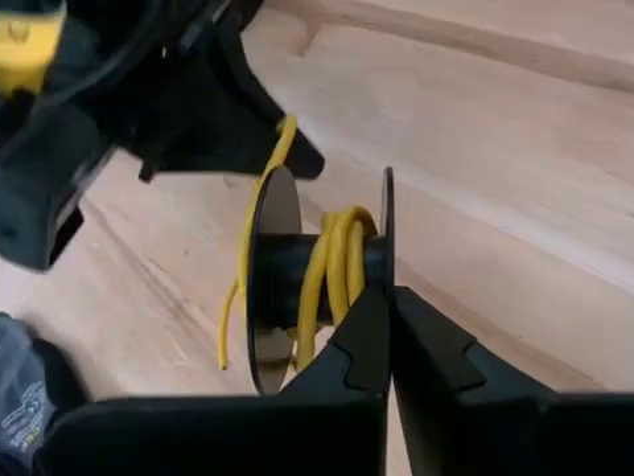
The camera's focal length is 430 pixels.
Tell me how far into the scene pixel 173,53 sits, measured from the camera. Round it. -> Estimated at 17 cm.
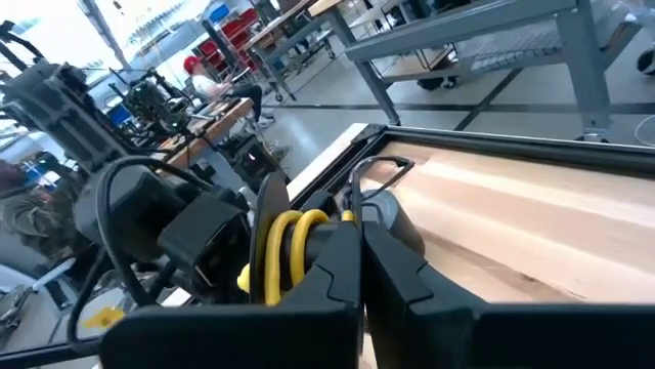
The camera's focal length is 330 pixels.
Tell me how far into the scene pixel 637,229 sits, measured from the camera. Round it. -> Estimated at 28 cm.
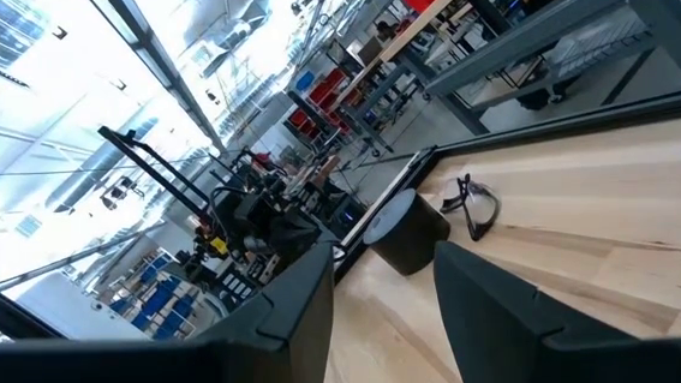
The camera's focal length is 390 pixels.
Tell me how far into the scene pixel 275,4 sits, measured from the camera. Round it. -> Estimated at 487 cm.
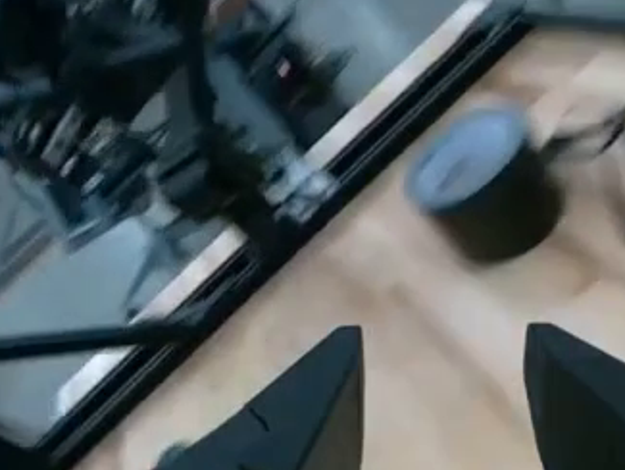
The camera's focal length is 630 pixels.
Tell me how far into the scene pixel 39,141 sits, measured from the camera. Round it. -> Estimated at 43 cm.
